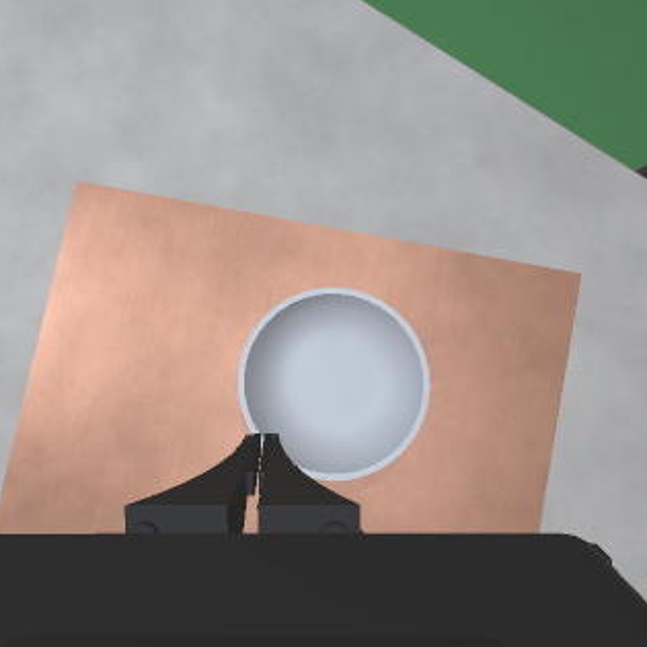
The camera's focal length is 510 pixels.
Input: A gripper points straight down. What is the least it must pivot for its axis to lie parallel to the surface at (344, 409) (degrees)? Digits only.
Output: 90
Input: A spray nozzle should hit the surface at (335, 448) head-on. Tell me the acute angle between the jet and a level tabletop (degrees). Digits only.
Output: 46
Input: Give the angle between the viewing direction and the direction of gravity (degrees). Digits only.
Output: 4
